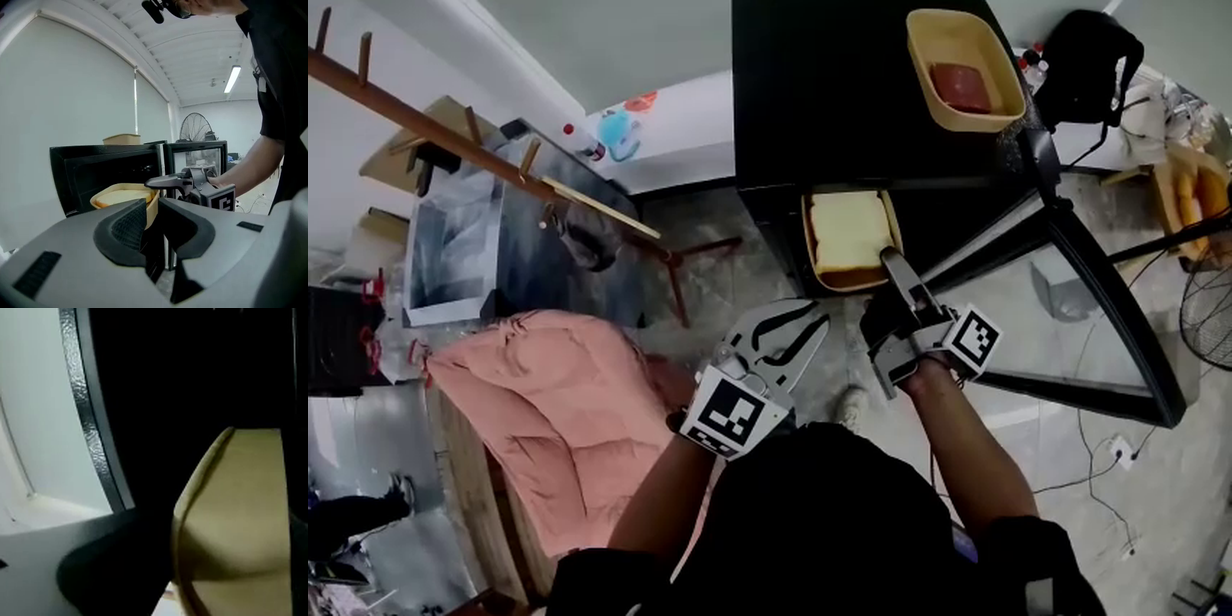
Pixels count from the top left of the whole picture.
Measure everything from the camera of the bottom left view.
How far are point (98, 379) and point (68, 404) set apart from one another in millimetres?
1048

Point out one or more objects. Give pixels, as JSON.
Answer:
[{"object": "container", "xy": [235, 527]}]

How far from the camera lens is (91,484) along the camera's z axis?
52.10 inches

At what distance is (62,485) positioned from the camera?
4.798 feet

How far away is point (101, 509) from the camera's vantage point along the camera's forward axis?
1410 mm

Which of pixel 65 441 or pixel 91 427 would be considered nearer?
pixel 91 427

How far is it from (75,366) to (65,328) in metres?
0.030

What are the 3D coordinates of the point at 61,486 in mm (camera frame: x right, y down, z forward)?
(-602, 172, 1479)

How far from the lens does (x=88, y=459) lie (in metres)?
1.228

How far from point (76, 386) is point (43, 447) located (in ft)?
4.418

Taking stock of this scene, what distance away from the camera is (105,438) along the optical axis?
0.601 feet

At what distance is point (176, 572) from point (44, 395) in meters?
1.285

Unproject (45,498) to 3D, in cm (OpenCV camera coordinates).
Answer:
(-79.9, 28.2, 166.3)

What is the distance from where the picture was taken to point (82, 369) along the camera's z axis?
15.9cm

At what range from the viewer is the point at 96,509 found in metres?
1.429

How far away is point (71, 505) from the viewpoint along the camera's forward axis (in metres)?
1.531
